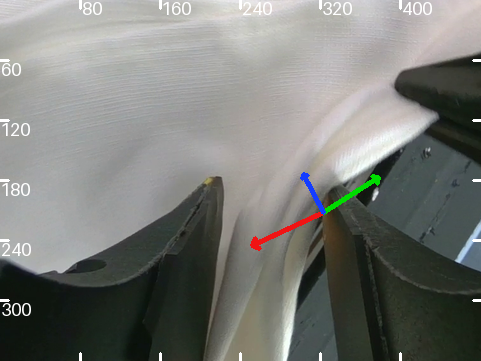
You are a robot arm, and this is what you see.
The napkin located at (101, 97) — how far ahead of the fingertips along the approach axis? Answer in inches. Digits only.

0.7

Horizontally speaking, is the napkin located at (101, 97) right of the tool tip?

nope

